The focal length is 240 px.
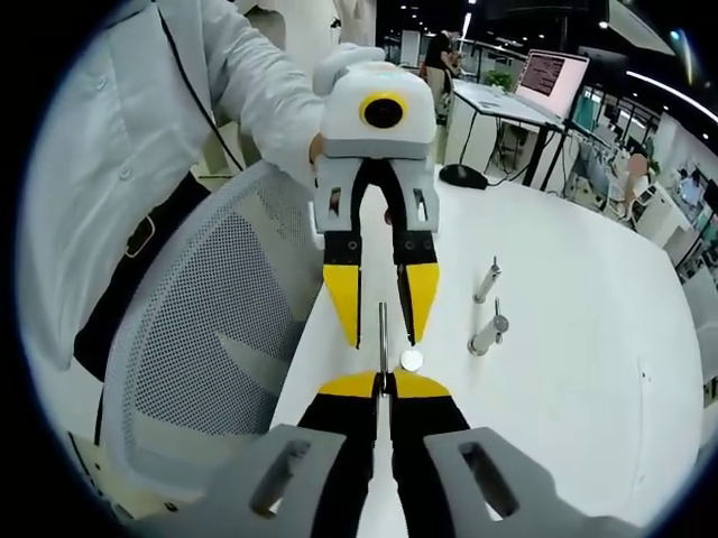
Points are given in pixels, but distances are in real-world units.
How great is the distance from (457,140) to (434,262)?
2.033 m

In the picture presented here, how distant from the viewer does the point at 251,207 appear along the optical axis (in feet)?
0.802

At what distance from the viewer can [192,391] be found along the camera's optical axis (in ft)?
0.534

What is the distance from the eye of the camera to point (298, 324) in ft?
1.013

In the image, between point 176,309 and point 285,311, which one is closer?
point 176,309

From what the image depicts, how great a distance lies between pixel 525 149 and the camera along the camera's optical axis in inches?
75.74

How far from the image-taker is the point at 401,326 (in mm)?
275

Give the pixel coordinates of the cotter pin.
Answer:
(381, 326)

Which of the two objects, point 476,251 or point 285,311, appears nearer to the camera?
point 285,311

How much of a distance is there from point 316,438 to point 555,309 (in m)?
0.371

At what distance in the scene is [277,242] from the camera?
0.276 metres

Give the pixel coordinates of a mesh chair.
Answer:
(202, 335)

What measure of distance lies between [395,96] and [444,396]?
14.7 centimetres

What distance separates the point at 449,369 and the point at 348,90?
0.890 ft

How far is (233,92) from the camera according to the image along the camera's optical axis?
0.708ft

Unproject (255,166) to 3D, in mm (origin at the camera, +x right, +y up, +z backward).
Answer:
(-149, 128, -246)

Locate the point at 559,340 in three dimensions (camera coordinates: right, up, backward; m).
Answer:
(0.261, -0.101, -0.250)

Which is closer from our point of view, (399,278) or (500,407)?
(399,278)

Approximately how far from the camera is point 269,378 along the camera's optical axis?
25.6cm
